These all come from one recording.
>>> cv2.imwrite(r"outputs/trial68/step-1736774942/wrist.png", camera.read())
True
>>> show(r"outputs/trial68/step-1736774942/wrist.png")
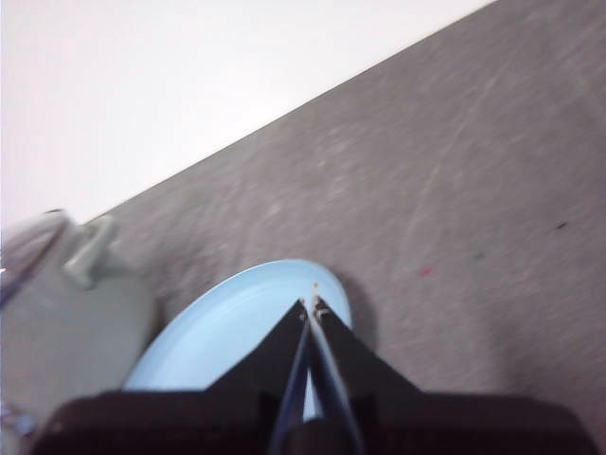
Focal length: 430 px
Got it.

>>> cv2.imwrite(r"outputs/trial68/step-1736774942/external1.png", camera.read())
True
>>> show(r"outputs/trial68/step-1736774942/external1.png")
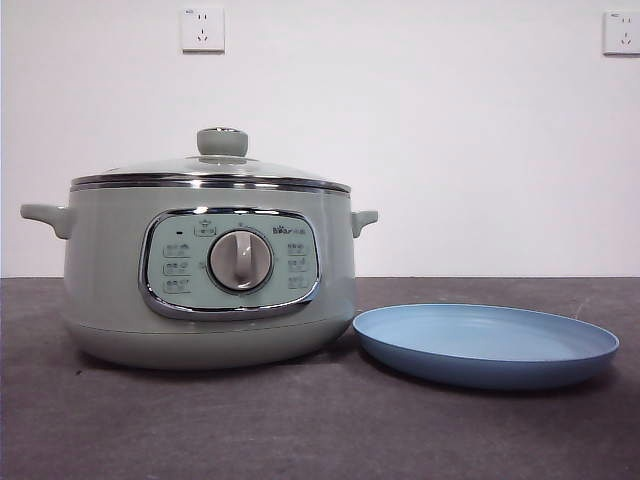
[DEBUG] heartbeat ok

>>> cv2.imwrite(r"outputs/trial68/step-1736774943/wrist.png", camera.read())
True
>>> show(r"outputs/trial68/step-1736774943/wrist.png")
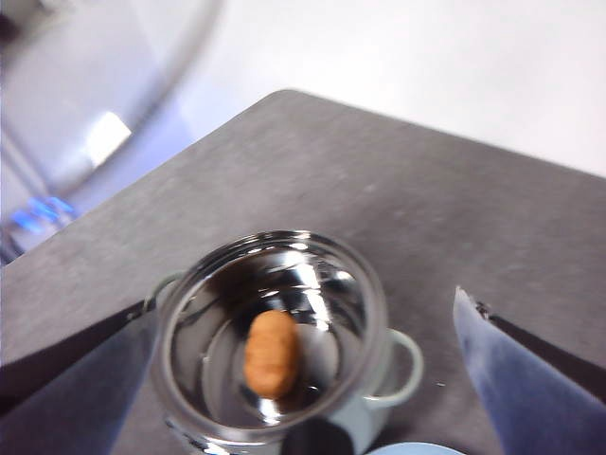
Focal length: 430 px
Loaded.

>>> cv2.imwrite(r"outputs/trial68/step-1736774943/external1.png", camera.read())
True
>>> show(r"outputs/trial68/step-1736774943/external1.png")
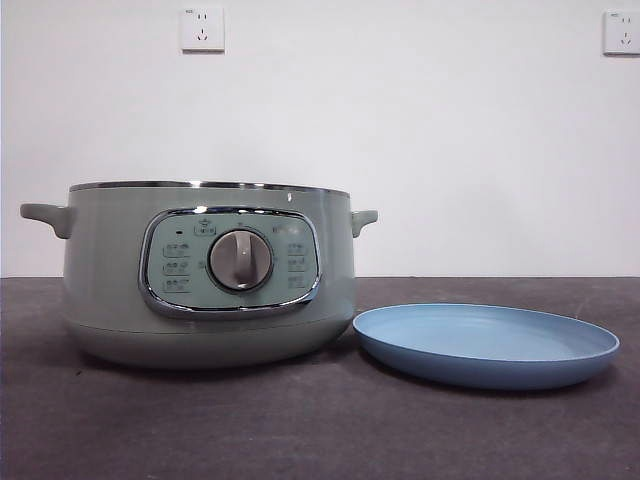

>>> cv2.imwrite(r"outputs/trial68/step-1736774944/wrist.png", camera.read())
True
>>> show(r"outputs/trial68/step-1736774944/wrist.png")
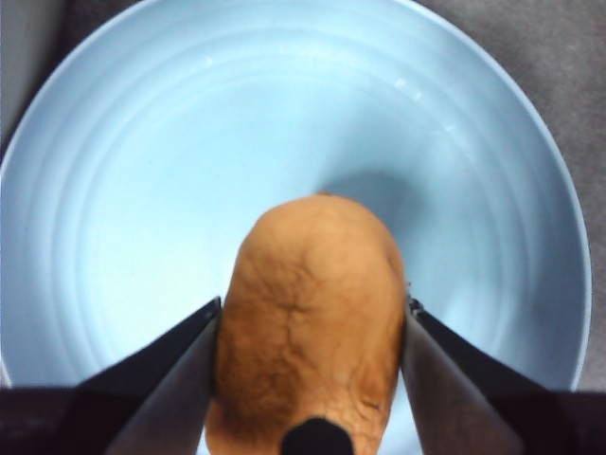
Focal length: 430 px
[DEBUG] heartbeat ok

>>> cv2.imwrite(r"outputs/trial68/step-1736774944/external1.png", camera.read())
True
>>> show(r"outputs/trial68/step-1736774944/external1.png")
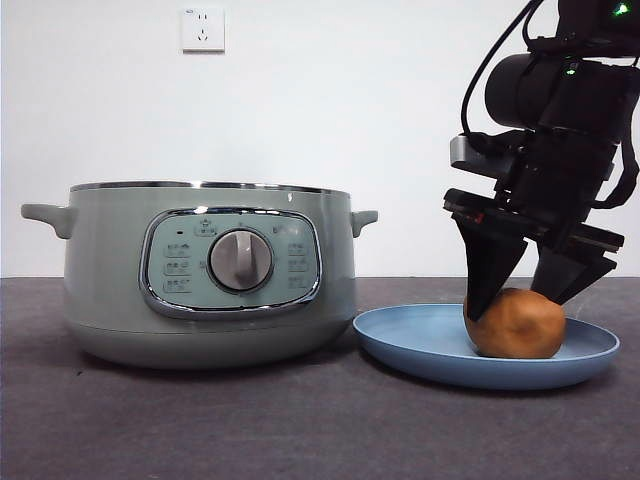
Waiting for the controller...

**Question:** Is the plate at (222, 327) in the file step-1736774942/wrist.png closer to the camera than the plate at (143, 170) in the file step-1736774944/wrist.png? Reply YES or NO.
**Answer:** NO

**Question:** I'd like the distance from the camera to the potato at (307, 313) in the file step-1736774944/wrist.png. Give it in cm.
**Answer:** ~10.0 cm

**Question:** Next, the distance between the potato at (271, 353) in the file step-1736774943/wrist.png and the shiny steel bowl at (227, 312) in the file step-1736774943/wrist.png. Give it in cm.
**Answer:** ~11.4 cm

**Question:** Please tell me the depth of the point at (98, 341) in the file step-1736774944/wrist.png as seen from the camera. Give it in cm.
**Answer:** ~17.3 cm

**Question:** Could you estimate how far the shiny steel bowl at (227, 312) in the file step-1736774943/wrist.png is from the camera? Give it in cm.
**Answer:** ~52.3 cm

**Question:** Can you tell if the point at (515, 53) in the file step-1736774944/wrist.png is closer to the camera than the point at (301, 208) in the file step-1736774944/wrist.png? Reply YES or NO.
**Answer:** NO

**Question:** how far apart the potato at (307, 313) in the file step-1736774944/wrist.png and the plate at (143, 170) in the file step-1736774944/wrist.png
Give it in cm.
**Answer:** ~10.2 cm

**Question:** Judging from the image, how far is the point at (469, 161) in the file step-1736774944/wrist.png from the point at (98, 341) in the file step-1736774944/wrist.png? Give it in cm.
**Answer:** ~15.8 cm

